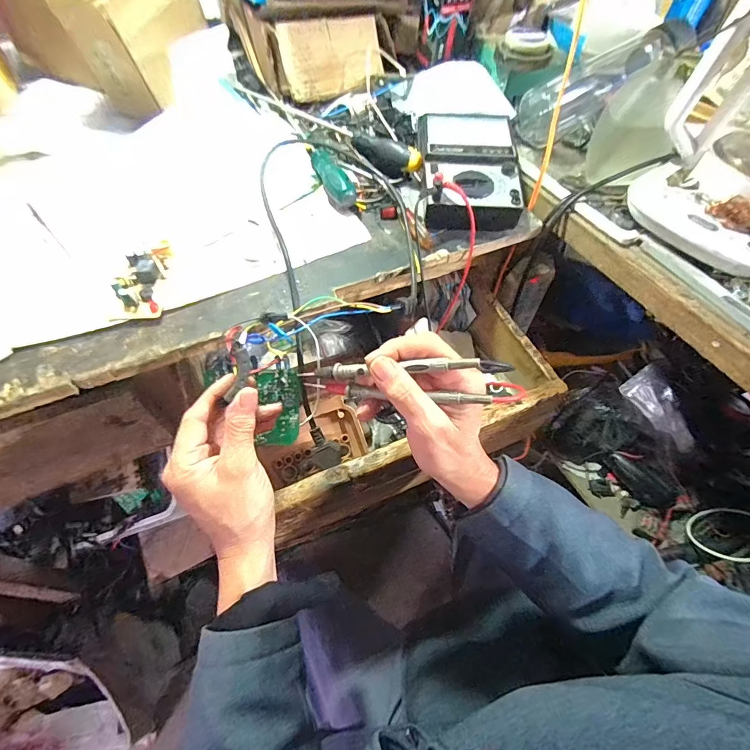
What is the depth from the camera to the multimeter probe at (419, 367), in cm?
29.9
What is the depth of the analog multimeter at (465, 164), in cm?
48.8
